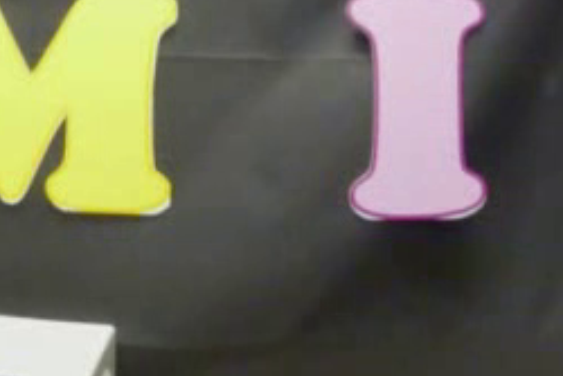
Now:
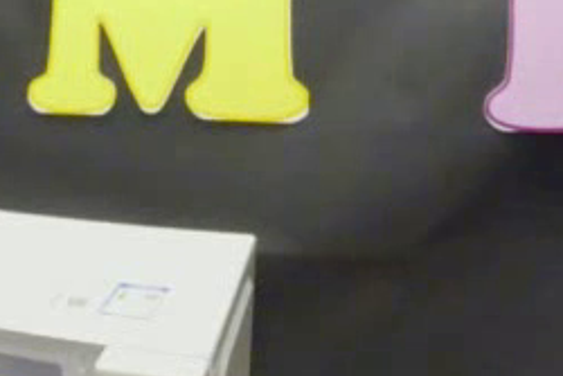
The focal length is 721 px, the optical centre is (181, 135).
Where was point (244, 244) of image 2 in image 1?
[103, 334]
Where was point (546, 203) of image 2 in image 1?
[414, 289]
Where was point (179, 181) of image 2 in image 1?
[38, 271]
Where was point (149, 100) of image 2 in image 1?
[9, 190]
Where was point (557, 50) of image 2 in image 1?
[423, 137]
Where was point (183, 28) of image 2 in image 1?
[44, 117]
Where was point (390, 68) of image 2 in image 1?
[253, 158]
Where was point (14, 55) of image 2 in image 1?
out of view
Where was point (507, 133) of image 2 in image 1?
[372, 221]
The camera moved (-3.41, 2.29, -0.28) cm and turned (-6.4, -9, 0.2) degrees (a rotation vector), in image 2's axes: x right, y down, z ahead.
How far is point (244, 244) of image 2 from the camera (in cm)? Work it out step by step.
Match in image 1: (103, 334)
Lens distortion: too large to triangulate
Depth ≈ 71.8 cm
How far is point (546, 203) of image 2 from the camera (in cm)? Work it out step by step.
Match in image 1: (414, 289)
Lens distortion: too large to triangulate
Depth ≈ 78.1 cm
